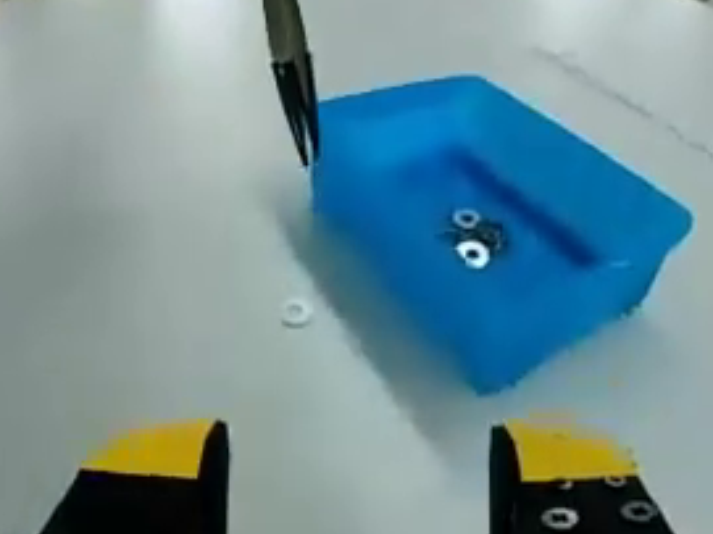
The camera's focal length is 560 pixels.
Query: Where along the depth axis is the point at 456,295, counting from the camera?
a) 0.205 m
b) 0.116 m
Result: a) 0.205 m
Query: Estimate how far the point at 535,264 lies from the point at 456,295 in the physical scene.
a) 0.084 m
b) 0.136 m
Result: a) 0.084 m
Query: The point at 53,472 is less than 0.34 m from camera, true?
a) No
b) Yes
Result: b) Yes
